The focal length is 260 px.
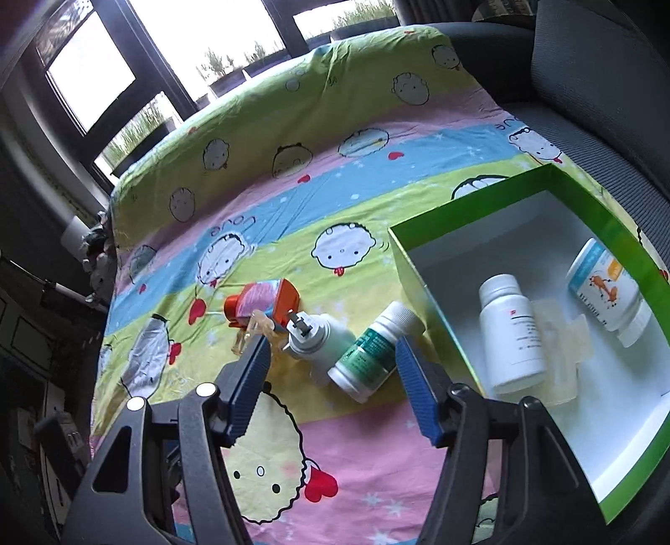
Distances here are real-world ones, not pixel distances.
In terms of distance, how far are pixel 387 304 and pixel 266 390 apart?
14.7 cm

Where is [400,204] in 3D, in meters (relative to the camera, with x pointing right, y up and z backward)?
(0.080, 0.087, -0.307)

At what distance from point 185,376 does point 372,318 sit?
0.259 m

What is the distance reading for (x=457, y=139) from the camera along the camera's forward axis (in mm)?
354

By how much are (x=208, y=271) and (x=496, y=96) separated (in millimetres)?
734

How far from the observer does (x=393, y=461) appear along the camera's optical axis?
0.154 meters

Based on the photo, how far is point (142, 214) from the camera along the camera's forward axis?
508mm

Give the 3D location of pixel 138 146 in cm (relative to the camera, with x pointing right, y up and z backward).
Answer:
(-104.3, 67.5, -92.5)

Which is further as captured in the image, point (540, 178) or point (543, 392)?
point (540, 178)

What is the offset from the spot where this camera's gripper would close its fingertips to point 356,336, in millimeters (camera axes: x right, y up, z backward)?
(17, -20, -105)

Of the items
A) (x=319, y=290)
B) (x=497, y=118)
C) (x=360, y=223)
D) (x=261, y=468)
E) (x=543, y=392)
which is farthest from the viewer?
(x=497, y=118)

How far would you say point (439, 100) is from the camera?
41.0cm

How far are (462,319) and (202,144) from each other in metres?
0.592

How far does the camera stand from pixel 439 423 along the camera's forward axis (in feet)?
0.214

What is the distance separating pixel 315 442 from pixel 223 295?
23.5cm

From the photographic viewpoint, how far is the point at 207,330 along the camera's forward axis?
310mm

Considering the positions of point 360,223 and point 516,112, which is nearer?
point 360,223

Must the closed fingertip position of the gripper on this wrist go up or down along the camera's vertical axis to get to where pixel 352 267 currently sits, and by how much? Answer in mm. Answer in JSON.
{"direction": "up", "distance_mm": 44}

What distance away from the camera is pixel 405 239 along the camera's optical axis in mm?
203

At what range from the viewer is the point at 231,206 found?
0.473m

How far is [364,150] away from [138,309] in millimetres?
547

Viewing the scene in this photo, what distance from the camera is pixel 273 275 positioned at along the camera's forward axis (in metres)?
0.321

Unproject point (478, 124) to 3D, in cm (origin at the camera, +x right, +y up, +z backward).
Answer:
(26.2, 27.7, -36.5)

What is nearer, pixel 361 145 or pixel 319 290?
pixel 319 290

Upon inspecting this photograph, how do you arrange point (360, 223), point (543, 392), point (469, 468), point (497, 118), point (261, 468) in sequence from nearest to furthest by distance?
1. point (469, 468)
2. point (543, 392)
3. point (261, 468)
4. point (360, 223)
5. point (497, 118)

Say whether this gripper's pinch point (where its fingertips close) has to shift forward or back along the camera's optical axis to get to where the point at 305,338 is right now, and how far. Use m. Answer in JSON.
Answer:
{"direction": "forward", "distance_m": 0.063}

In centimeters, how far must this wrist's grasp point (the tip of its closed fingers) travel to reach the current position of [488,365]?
10.7
